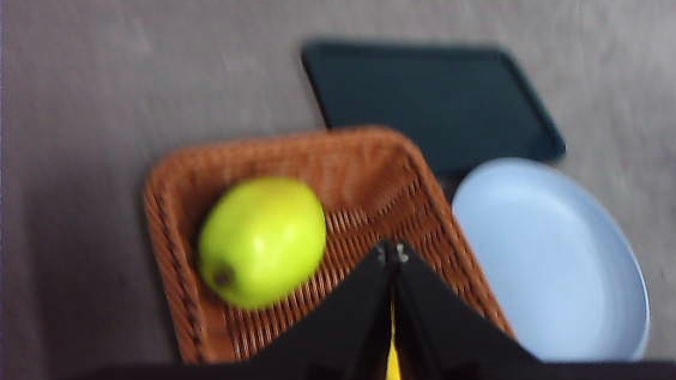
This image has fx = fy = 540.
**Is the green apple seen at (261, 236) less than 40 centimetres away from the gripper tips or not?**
yes

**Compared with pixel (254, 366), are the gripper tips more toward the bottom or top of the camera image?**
The gripper tips are closer to the top edge than pixel (254, 366).

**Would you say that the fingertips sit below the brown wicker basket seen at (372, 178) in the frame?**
Yes.

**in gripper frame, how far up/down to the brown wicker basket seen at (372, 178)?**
It's 100 millimetres down.

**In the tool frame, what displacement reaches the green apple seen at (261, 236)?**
You'd move 74 millimetres left, 82 millimetres down and 162 millimetres forward.

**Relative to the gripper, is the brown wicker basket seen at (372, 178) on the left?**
yes

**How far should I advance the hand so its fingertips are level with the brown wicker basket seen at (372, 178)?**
The brown wicker basket seen at (372, 178): 286 millimetres.

